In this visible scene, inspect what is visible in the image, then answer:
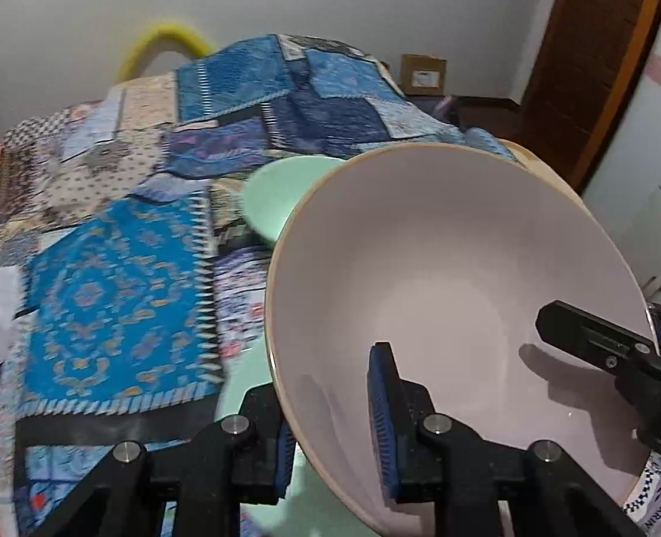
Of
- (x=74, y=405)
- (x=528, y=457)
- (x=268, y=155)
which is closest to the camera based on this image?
(x=528, y=457)

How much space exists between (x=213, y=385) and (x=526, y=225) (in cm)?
23.9

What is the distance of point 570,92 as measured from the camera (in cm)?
160.5

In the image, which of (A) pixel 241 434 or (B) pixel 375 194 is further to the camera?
(B) pixel 375 194

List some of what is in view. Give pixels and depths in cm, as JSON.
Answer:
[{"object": "patchwork cloth", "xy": [113, 296], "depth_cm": 30.9}, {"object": "large pink bowl", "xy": [456, 284], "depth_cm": 15.5}]

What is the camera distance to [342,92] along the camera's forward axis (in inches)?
25.68

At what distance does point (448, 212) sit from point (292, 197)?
9.81 inches

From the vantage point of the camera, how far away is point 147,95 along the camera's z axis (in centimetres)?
68.7

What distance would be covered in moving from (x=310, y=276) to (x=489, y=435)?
0.317 feet

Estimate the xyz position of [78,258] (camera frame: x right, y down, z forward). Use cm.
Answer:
(-26.8, -0.9, 31.8)

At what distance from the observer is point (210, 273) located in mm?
340

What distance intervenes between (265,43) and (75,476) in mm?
846

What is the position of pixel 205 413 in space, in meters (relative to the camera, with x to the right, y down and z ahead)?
(-0.095, 0.110, 0.247)

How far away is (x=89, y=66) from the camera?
1.09 m

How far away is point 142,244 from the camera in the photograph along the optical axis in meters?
0.36

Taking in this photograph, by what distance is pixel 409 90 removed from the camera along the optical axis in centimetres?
147.2

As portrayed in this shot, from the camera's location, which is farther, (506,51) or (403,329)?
(506,51)

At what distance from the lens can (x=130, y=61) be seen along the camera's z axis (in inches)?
45.60
